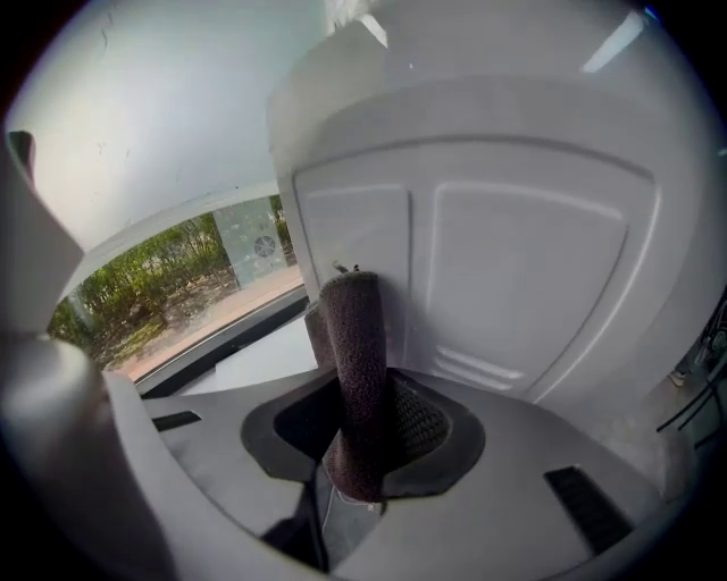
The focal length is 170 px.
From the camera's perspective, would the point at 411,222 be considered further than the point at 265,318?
No

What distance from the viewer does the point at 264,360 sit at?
1.302ft

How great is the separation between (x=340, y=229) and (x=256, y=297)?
638 mm

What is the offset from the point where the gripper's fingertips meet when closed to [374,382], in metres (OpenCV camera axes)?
(0.012, 0.001, -0.017)

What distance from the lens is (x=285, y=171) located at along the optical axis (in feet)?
0.353

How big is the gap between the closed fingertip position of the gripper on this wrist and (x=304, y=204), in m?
0.117

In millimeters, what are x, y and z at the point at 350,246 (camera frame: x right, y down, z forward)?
(-9, -24, 101)

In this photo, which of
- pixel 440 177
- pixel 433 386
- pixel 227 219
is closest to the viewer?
pixel 440 177

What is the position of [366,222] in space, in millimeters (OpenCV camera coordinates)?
(1, -34, 87)

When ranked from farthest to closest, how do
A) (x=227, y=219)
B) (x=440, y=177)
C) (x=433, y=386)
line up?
(x=227, y=219) > (x=433, y=386) > (x=440, y=177)

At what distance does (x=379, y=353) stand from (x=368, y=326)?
0.69 inches

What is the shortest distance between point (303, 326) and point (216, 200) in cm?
43.5

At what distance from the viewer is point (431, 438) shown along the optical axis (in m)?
0.060

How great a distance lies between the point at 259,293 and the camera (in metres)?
0.615

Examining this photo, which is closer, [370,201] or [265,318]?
[370,201]

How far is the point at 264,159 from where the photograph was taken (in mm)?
401

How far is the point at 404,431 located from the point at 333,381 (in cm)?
5.0

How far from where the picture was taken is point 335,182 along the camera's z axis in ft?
0.285

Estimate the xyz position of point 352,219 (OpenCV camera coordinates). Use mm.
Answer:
(-7, -37, 91)

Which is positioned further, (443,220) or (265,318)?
(265,318)

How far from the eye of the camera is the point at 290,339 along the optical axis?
0.456m

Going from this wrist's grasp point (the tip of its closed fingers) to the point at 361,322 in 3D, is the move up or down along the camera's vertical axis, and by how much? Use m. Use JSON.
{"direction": "up", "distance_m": 0.034}

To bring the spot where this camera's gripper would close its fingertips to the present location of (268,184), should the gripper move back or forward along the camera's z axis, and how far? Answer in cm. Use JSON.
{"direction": "forward", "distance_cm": 32.6}

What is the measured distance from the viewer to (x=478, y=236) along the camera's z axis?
0.057m

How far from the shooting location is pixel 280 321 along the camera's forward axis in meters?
0.510

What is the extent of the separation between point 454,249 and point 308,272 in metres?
0.118

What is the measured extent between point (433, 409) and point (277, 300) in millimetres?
606
